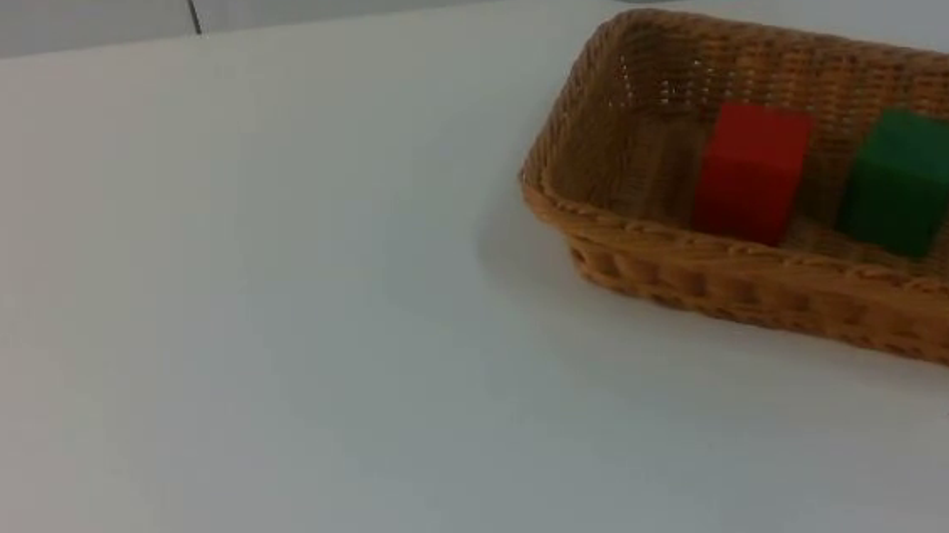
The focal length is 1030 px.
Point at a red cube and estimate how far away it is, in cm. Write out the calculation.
Location: (754, 168)
Edge pixels: (702, 161), (799, 183)
Size in the image = sqrt((799 - 702)^2 + (183 - 161)^2) = 99 px
Real size: about 4.9 cm
Distance = focal length * real size / size in the image = 1030 * 4.9 / 99 = 51.0 cm
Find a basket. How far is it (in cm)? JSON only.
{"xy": [732, 283], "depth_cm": 49.7}
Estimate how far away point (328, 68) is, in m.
0.692
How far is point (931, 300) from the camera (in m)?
0.451
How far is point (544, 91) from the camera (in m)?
0.666
